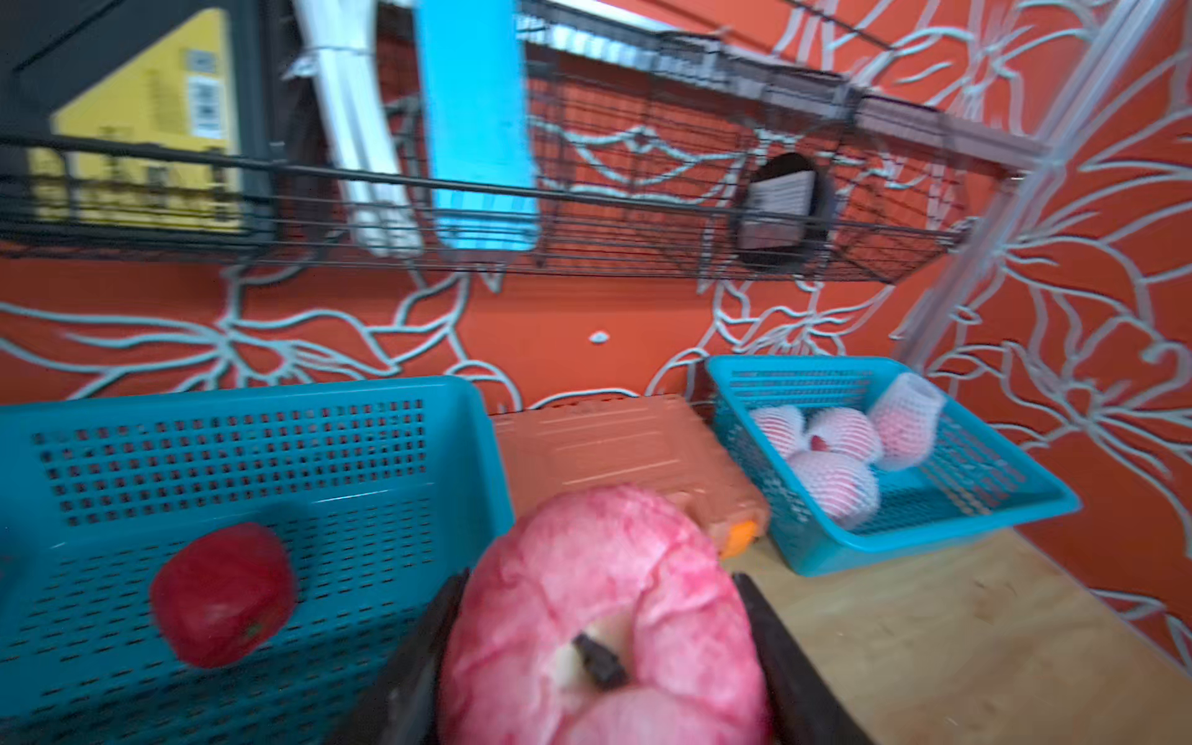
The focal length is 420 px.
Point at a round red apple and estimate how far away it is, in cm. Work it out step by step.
Pixel: (606, 567)
Endpoints: (458, 615), (746, 615)
Size in pixels = 746 - 458 = 288 px
Real size: about 4.8 cm
Distance = focal length * real size / size in pixels = 420 * 4.8 / 288 = 7.0 cm
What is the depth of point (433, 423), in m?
0.397
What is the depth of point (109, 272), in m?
0.273
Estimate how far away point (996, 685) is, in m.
0.373
